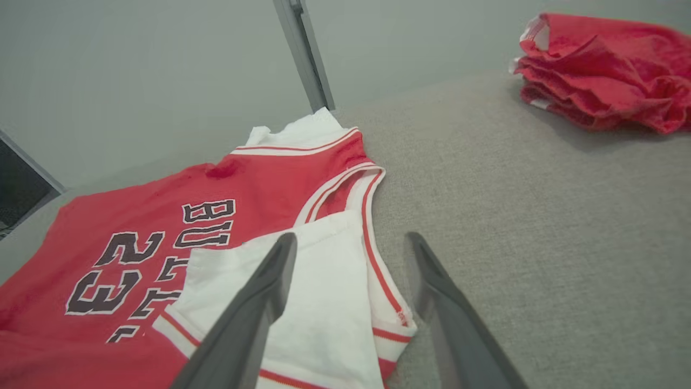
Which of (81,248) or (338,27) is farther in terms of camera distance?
(338,27)

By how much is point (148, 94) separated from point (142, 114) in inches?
2.77

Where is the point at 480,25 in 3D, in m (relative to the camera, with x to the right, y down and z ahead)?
(0.309, -0.428, 0.585)

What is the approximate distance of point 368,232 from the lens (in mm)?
189

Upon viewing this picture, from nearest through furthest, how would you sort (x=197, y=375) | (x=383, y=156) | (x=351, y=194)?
(x=197, y=375) → (x=351, y=194) → (x=383, y=156)

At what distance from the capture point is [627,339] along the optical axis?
11.6 cm

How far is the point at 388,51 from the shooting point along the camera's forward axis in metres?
0.631

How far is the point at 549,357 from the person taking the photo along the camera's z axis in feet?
0.397

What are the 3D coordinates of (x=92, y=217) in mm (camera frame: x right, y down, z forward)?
(-311, 3, 321)

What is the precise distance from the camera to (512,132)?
0.793 feet

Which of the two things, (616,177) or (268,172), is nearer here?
(616,177)

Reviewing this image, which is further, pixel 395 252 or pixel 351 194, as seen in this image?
pixel 351 194

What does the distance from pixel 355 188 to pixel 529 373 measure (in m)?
0.162

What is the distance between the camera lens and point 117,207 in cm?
32.5

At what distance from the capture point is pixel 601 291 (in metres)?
0.132

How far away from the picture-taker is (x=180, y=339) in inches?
6.44

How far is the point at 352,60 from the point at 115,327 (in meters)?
0.676

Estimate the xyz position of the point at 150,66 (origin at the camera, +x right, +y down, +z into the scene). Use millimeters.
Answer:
(-501, -385, 675)

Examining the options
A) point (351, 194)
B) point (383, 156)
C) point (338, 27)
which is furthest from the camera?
point (338, 27)

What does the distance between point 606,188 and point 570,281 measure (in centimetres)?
8.4

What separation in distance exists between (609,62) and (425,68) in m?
0.522

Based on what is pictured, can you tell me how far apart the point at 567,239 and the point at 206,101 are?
33.07 inches

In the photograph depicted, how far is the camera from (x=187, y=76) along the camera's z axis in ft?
2.262
